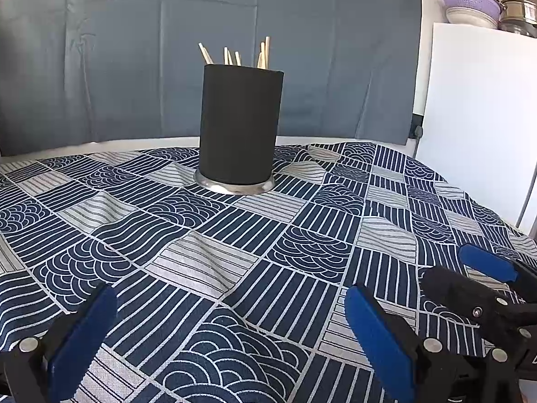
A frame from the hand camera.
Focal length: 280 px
the matte black holder located at x=241, y=99 est. width (m): 0.102
viewer distance to the patterned bedspread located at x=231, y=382 (m): 0.138
farthest of the matte black holder located at x=241, y=99 and the grey-blue sheet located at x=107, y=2: grey-blue sheet
